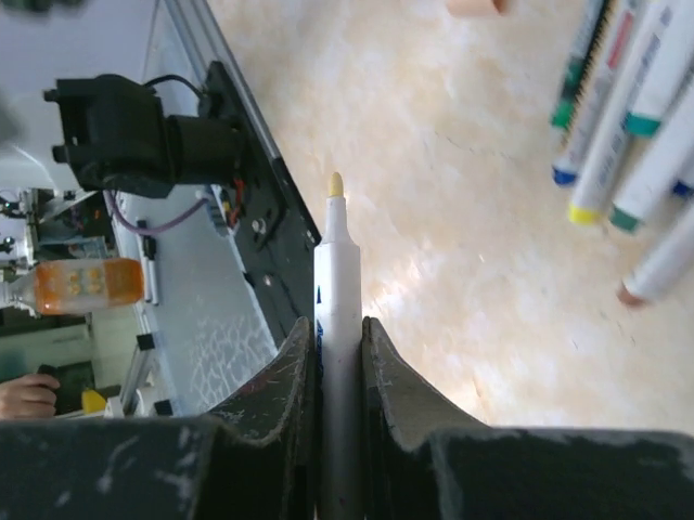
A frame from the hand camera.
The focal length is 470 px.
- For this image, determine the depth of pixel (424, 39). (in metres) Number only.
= 0.263
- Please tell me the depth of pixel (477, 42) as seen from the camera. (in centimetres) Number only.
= 23.5
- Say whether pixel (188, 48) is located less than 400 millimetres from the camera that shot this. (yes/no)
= no
